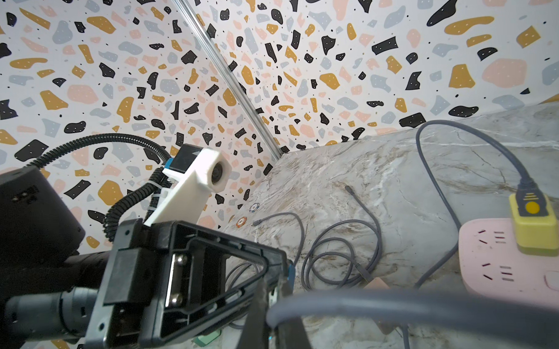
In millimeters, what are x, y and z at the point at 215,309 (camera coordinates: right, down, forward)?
(-38, 74, 124)

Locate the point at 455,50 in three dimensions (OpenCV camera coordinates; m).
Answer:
(0.356, -0.235, 0.431)

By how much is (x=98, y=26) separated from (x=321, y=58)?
2.124ft

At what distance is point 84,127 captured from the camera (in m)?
0.553

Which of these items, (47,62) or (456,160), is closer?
(456,160)

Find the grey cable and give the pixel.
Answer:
(415, 304)

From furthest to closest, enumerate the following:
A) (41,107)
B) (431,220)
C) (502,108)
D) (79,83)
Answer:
(79,83) → (41,107) → (502,108) → (431,220)

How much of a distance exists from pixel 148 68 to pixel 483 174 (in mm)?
871

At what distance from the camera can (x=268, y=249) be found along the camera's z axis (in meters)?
0.136

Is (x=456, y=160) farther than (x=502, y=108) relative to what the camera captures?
No

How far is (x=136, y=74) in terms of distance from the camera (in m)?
0.633

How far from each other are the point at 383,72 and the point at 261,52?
0.380 m

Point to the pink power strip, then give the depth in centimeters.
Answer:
(508, 262), 22.7 centimeters

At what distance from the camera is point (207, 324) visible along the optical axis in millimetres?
123

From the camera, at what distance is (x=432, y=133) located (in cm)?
48.5

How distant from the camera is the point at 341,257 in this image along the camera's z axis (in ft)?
1.238

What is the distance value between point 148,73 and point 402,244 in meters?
0.801

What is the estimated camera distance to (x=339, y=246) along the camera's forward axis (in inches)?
15.57

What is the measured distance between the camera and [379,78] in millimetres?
541
